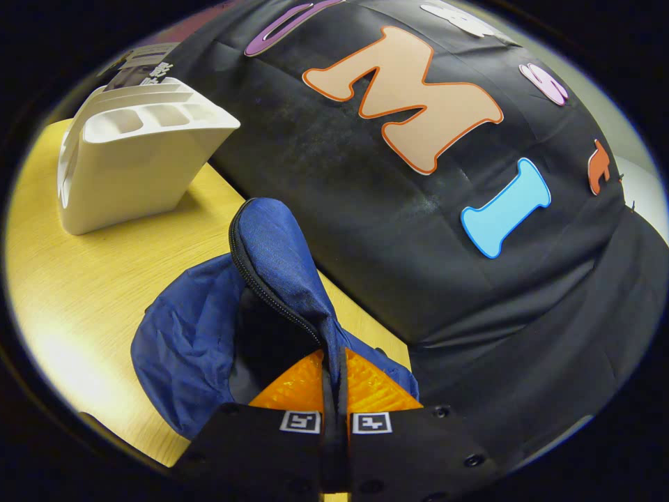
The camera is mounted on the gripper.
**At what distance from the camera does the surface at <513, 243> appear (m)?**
0.440

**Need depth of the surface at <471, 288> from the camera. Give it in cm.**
51.3

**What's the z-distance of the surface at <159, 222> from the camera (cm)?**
27.7

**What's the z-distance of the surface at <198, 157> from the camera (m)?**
0.256

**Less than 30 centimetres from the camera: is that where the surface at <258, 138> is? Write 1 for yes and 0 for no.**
0

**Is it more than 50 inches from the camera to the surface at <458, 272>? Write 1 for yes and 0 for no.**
0

